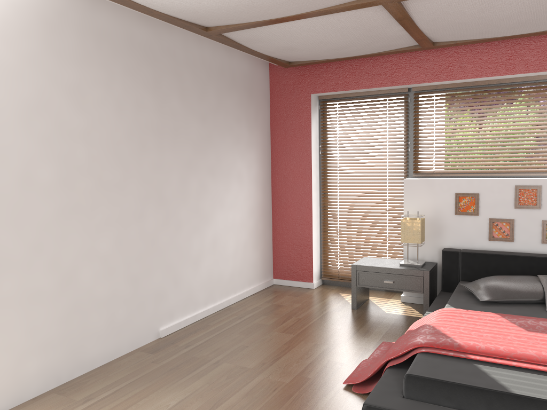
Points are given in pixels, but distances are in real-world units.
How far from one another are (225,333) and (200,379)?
2.73ft

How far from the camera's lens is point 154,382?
2982mm

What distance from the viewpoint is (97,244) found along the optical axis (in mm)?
3202

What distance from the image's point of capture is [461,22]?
3.34m

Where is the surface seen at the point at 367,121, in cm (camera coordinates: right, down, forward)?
(98, -87, 495)

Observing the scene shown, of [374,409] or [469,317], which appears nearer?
[374,409]

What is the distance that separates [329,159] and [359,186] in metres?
0.45

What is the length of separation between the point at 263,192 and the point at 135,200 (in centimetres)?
191

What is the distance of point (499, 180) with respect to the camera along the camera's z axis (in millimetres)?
4148

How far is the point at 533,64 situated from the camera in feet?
13.3

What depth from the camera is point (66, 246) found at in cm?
299

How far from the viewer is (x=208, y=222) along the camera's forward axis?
4.30 m

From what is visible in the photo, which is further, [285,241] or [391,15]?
[285,241]

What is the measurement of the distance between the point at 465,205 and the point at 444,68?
1288 mm

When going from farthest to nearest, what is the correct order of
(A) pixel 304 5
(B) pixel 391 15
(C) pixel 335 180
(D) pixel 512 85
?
1. (C) pixel 335 180
2. (D) pixel 512 85
3. (B) pixel 391 15
4. (A) pixel 304 5

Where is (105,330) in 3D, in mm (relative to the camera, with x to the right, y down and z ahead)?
(-1163, 871, 3279)

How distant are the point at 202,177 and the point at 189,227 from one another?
47 cm

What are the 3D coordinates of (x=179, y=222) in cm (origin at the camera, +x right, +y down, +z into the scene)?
(-79, 14, 395)

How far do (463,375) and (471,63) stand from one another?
9.85 feet

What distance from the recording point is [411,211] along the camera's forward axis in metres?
4.53

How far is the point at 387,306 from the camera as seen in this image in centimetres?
450

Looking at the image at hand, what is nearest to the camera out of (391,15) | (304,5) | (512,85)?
(304,5)

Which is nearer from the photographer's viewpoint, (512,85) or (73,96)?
(73,96)
